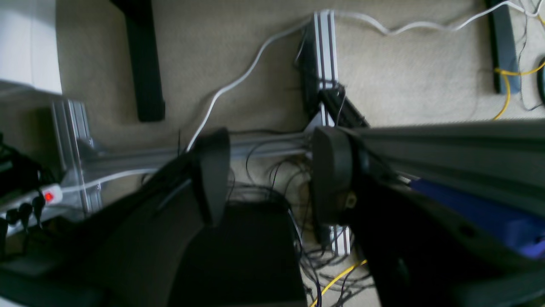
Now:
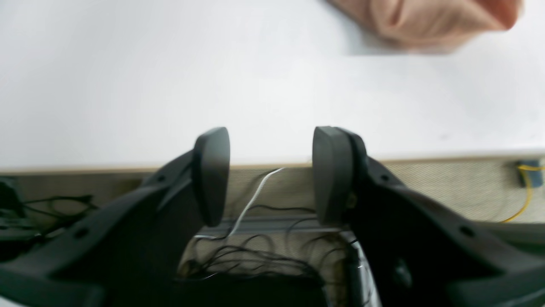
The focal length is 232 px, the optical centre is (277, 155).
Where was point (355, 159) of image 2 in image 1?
on the gripper
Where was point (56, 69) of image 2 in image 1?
out of view
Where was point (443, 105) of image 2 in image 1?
out of view
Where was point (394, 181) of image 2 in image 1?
on the gripper
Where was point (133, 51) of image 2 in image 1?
out of view
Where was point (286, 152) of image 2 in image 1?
out of view
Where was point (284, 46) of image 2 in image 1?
out of view
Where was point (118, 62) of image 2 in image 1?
out of view
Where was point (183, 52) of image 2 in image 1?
out of view
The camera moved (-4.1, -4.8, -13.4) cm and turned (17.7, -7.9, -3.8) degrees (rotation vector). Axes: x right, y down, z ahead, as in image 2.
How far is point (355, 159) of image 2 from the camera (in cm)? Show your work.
In image 1: it moves with the camera, so can't triangulate
Depth ~ 8.6 cm
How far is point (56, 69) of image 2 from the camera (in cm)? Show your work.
In image 1: out of view, so can't triangulate
Depth ~ 20.8 cm
